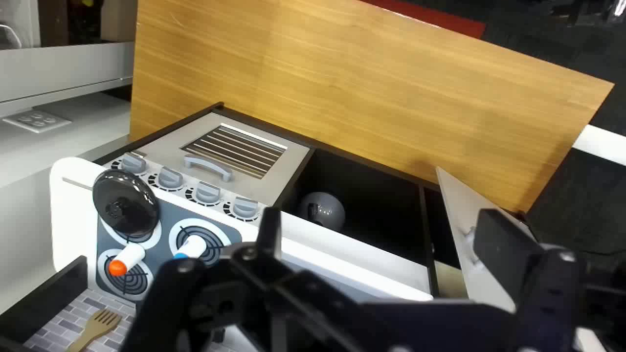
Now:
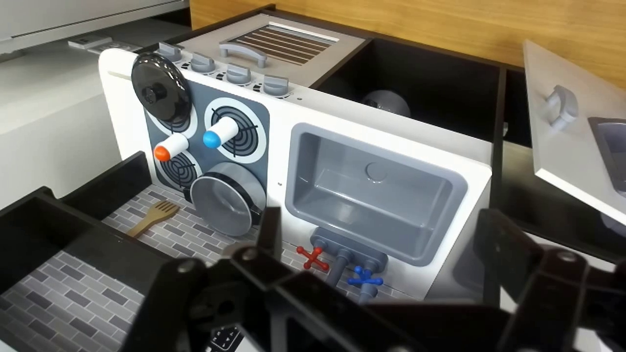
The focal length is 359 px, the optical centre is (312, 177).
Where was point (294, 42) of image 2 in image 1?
[248, 148]
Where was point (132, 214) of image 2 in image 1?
[65, 329]
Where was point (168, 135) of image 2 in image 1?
[123, 244]
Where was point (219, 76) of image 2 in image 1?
[188, 193]
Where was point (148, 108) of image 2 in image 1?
[105, 218]
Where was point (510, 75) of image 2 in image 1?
[427, 193]
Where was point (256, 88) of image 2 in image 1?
[226, 208]
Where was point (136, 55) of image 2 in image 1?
[102, 169]
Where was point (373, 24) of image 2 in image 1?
[314, 132]
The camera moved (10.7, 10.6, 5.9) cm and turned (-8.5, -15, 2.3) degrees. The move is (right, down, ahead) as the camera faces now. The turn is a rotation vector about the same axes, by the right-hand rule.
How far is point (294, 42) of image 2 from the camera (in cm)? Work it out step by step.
Match in image 1: (248, 148)
Lens distortion: small
Without the rotation = (248, 148) rotated by (8.5, 15, -2.3) degrees = (340, 95)
Shift in y = 95 - 42 = 53 px
Pixels from centre = 95 - 177 = -82 px
Depth = (focal length * move down - pixels from centre * move ahead) / shift = (359 * 10.6 - (-82) * 5.9) / 53 = (3805.4 - (-483.8)) / 53 = 4289.2 / 53 = 80.9 cm
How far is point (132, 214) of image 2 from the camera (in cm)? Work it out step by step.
Match in image 1: (65, 329)
Lens distortion: small
Without the rotation = (65, 329) rotated by (8.5, 15, -2.3) degrees = (196, 262)
Shift in x = 196 - 132 = 64 px
Pixels from centre = 196 - 312 = -116 px
Depth = (focal length * move right - pixels from centre * move ahead) / shift = (359 * 10.7 - (-116) * 5.9) / 64 = (3841.3 - (-684.4)) / 64 = 4525.7 / 64 = 70.7 cm
